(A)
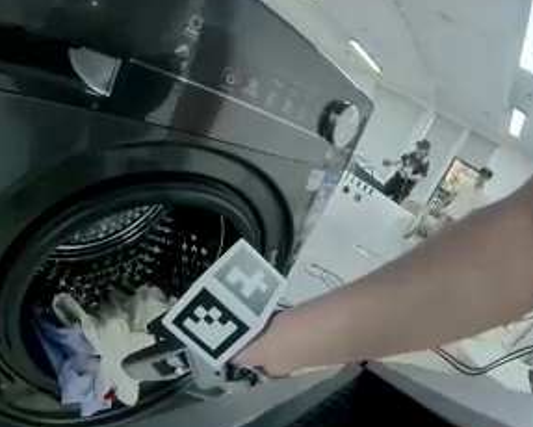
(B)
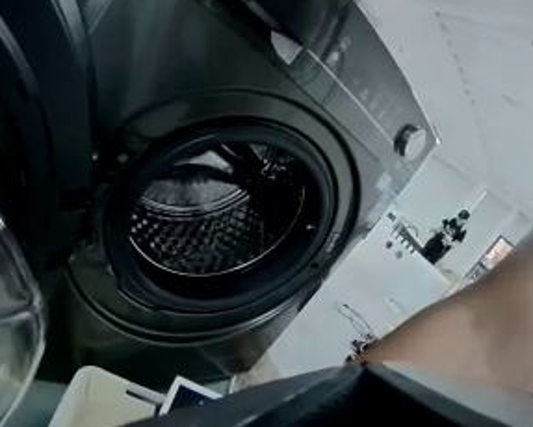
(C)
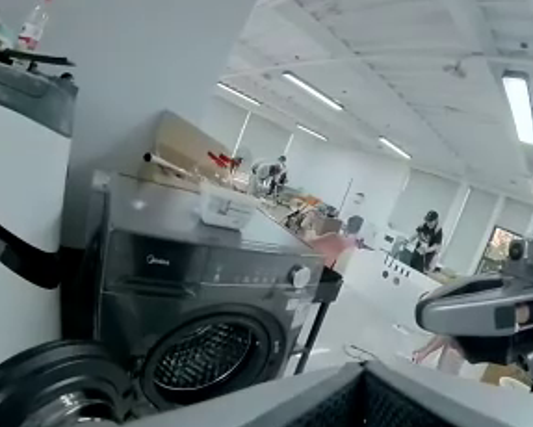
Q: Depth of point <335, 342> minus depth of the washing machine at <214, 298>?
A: Point <335, 342> is farther by 171.7 cm.
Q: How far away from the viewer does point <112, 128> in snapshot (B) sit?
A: 30.3 cm or so.
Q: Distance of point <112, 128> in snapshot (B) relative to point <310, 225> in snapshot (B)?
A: It's about 36.8 cm.
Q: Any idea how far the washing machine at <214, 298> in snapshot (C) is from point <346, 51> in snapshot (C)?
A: It's about 312.4 cm.
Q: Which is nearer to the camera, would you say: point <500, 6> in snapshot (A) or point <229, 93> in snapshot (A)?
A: Point <229, 93> in snapshot (A), by the look of it.
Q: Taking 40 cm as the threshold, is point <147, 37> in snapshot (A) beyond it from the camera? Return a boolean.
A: false
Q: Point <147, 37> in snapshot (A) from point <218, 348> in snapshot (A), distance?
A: roughly 24.4 cm
